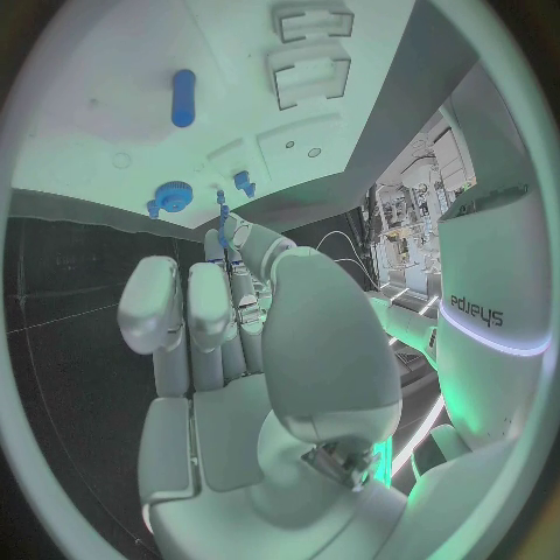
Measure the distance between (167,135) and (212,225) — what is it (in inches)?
11.48

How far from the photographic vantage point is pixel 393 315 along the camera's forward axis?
41.7 cm

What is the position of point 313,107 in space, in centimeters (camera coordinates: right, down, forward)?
(4.5, -15.7, 13.5)

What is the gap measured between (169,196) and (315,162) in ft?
0.807

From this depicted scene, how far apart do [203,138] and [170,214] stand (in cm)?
17.2

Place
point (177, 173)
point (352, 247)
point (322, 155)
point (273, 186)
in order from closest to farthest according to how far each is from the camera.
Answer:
point (177, 173) → point (322, 155) → point (273, 186) → point (352, 247)

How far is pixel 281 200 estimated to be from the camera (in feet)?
1.261

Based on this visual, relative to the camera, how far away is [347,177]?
0.339 metres

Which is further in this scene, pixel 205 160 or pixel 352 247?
pixel 352 247

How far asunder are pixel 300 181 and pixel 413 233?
3562 mm

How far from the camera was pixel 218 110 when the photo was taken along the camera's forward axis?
0.115 meters

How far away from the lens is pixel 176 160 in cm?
15.1

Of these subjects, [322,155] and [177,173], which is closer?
[177,173]

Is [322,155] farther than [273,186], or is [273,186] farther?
[273,186]

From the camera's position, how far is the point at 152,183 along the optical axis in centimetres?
16.4

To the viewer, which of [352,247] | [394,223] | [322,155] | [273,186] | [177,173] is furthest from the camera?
[394,223]

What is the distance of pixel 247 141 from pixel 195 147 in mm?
65

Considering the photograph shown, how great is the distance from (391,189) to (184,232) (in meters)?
3.699

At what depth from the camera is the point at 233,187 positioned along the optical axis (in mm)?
256

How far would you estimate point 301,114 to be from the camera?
14.3 centimetres

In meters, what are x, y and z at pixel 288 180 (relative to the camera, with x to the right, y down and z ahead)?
(0.029, -0.158, 0.289)

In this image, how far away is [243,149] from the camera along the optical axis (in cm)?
17.9

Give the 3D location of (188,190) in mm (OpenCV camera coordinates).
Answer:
(-130, -108, 204)
